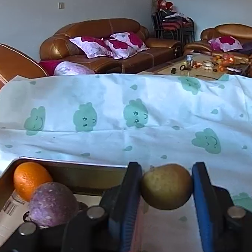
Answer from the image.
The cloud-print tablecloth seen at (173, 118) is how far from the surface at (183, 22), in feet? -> 12.9 ft
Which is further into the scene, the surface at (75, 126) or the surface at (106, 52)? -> the surface at (106, 52)
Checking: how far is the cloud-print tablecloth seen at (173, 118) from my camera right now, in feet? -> 1.3 ft
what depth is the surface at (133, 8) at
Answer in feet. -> 12.3 ft
